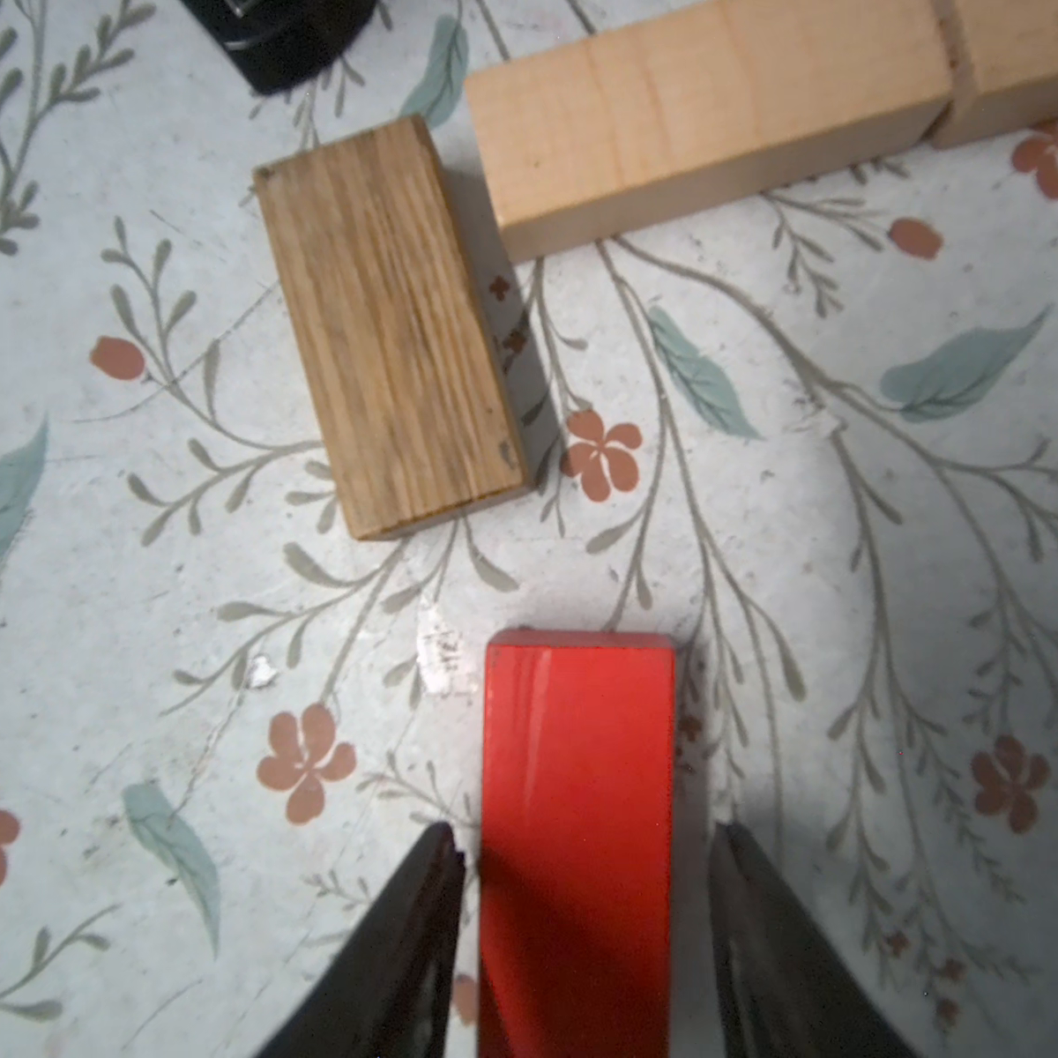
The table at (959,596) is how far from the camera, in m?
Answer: 0.106
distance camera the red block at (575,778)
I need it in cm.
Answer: 8.7
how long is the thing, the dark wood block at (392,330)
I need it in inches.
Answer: 2.4
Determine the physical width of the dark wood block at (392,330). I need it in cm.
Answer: 3.0
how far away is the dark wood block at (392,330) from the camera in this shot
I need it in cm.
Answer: 9.6
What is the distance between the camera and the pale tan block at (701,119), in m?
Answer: 0.096
